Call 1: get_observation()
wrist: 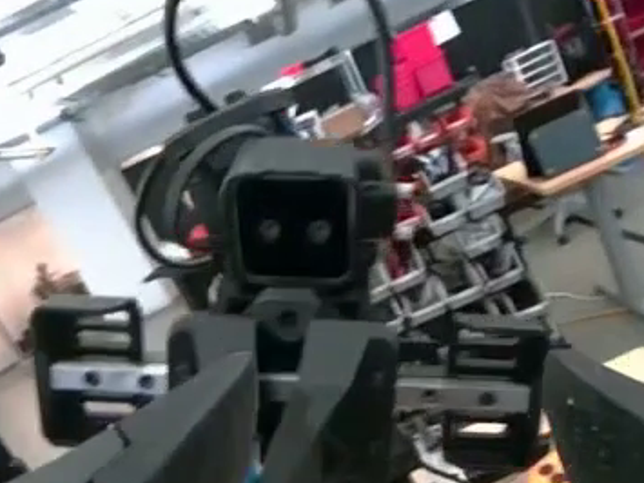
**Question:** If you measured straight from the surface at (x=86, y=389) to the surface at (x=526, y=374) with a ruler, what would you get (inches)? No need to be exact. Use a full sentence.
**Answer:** The distance separating the surface at (x=86, y=389) and the surface at (x=526, y=374) is roughly 6 in.

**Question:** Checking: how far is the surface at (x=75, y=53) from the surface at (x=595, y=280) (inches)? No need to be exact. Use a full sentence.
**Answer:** The straight-line distance between the surface at (x=75, y=53) and the surface at (x=595, y=280) is 153 in.

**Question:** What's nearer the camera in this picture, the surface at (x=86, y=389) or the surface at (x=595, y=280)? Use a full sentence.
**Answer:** Of the surface at (x=86, y=389) and the surface at (x=595, y=280), nearest the camera position is the surface at (x=86, y=389).

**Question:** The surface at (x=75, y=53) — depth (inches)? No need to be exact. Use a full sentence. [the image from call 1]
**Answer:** The depth of the surface at (x=75, y=53) is 175 in.

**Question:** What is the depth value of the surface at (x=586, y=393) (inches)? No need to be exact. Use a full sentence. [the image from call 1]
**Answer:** The camera is separated from the surface at (x=586, y=393) by 3 in.

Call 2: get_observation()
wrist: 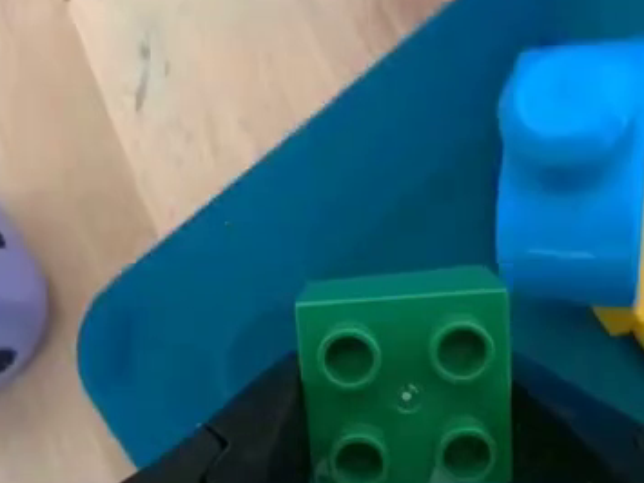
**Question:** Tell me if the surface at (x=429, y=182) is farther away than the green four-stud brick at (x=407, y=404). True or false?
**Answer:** true

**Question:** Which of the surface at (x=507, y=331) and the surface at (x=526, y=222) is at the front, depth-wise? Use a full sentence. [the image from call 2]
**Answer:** The nearer to the camera, of the surface at (x=507, y=331) and the surface at (x=526, y=222), is the surface at (x=507, y=331).

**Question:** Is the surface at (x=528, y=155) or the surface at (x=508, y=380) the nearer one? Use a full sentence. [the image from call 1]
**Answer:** Weighing the surface at (x=528, y=155) against the surface at (x=508, y=380) for camera distance, the nearer is the surface at (x=508, y=380).

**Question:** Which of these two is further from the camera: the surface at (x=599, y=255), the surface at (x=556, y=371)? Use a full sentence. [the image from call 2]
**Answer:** Depth comparison of the surface at (x=599, y=255) and the surface at (x=556, y=371): the farther is the surface at (x=556, y=371).

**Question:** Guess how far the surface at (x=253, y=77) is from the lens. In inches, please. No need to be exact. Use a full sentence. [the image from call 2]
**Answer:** In camera coordinates, the surface at (x=253, y=77) has a depth of 9 in.

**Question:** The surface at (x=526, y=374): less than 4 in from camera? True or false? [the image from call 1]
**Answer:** false

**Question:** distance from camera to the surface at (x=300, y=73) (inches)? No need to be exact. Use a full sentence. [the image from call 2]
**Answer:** The surface at (x=300, y=73) is at a depth of 9 in.

